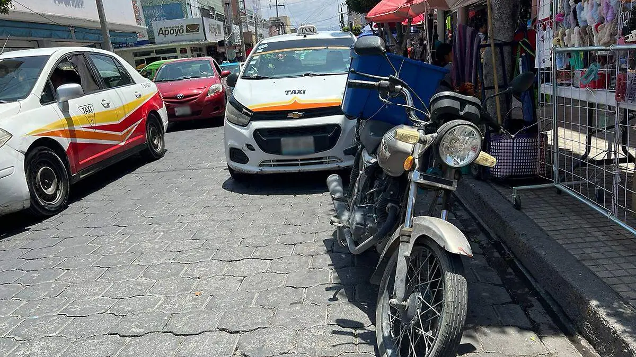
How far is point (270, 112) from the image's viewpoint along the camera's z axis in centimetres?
578

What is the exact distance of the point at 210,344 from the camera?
2.94 metres

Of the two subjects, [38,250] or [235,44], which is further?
[235,44]

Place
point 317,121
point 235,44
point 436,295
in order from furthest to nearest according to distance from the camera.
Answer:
point 235,44 → point 317,121 → point 436,295

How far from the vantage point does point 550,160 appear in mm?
5180

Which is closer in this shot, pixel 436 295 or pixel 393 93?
pixel 436 295

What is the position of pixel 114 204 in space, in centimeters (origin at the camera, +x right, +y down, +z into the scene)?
(-239, 31, 593)

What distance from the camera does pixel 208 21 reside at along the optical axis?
41.7 metres

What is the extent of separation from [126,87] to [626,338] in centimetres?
690

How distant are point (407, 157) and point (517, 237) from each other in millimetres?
1605

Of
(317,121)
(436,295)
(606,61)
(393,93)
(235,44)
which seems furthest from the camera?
(235,44)

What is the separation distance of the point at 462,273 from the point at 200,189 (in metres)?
4.57

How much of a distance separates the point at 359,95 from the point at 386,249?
1.29 metres

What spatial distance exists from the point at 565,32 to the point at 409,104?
88.3 inches

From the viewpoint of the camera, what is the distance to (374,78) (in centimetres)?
304

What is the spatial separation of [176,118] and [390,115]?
8.48 meters

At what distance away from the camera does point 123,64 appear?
7.73 metres

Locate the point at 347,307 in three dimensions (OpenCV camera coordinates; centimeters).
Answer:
(19, 83, 325)

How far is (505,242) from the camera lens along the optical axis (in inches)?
163

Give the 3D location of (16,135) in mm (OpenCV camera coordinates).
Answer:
(-3010, -434, 5047)

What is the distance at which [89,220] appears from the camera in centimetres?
539

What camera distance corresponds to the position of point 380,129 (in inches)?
136

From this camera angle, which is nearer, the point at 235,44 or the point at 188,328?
the point at 188,328
